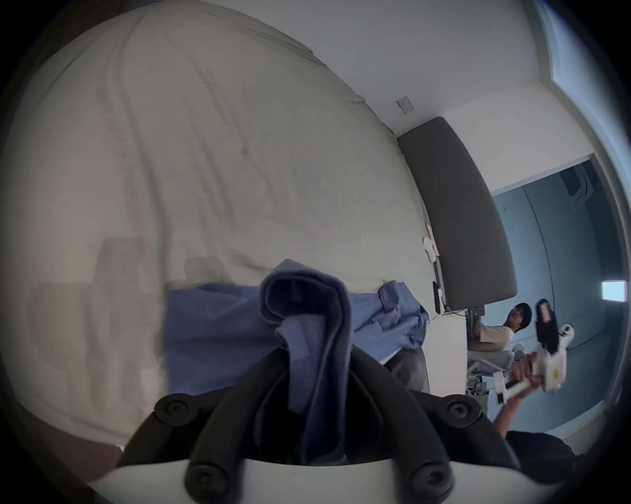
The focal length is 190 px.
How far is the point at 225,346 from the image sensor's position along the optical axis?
0.136 m

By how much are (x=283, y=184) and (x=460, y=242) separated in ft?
3.994

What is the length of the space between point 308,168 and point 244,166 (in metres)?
0.131

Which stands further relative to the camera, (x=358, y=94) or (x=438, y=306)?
(x=358, y=94)

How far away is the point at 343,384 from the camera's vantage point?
0.067 meters

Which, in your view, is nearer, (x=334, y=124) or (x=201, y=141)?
(x=201, y=141)

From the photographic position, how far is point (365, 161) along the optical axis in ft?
1.805

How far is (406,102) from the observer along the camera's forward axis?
105.0 cm

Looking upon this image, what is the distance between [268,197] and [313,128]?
263mm

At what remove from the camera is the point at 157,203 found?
0.432 feet

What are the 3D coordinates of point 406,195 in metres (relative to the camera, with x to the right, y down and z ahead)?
(0.455, -0.291, 0.844)

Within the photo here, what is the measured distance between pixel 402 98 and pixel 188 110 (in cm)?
156.2

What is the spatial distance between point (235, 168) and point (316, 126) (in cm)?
29.4

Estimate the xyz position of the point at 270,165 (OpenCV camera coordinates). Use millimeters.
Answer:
(-66, -129, 250)

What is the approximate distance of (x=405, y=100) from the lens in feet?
3.392

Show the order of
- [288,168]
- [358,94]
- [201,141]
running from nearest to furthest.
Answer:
[201,141]
[288,168]
[358,94]

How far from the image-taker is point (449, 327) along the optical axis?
100.3cm

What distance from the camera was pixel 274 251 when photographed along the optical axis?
21.9 centimetres

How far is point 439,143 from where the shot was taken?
3.602 ft

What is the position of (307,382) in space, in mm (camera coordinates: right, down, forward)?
(-4, 57, 70)

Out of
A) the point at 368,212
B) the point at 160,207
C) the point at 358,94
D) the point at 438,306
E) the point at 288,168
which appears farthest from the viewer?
the point at 358,94
